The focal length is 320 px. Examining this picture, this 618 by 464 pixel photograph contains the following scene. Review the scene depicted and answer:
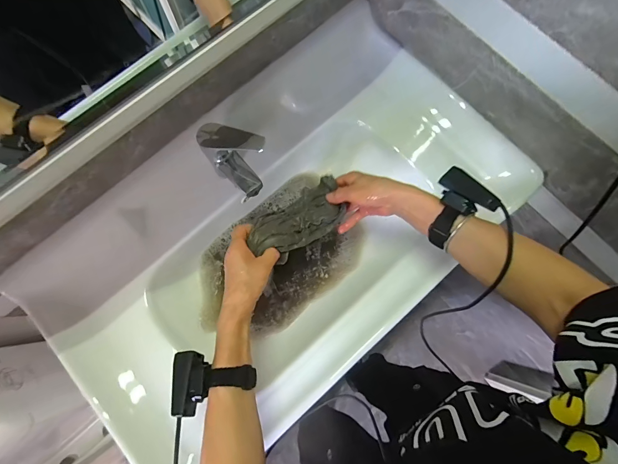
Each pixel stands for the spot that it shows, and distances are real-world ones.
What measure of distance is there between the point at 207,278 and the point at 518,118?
647 millimetres

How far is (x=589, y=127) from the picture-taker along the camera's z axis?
0.499 metres

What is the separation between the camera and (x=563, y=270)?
351 millimetres

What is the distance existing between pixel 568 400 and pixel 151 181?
62.3 centimetres

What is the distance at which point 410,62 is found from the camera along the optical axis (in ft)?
2.083

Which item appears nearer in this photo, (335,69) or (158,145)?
(158,145)

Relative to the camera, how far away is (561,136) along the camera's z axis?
0.540 metres

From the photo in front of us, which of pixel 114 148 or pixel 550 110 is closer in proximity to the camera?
pixel 114 148

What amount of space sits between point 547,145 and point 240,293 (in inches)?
22.33

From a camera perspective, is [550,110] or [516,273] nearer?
[516,273]

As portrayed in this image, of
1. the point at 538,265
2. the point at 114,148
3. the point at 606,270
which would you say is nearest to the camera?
the point at 538,265

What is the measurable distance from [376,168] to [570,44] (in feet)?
1.032

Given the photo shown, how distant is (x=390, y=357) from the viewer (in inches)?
55.59

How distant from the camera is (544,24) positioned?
45.0 cm

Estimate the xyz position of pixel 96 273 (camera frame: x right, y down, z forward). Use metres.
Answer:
(-0.366, 0.072, 0.529)

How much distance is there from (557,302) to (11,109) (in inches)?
28.89

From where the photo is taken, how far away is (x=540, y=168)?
0.604m

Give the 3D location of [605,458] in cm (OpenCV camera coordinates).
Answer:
(21.5, 16.5, 24.1)

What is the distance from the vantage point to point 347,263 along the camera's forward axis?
666 mm

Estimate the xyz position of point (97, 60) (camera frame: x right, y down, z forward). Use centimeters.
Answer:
(-44.3, -35.6, 64.9)

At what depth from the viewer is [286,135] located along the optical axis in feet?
2.195

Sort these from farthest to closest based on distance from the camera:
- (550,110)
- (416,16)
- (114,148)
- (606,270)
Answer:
(606,270) > (416,16) > (550,110) > (114,148)

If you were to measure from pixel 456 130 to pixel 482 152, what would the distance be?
0.212 feet
